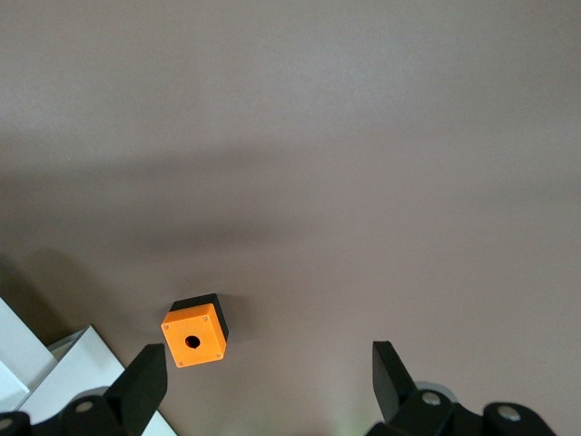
**How far off is the spot at x=130, y=68 from whoever took this picture? In inches, please.**
18.0

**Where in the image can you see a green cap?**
no green cap in this image

**What is the depth value of the spot at x=437, y=86? In inches, please.**
18.7

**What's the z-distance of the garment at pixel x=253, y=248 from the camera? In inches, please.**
not in the image

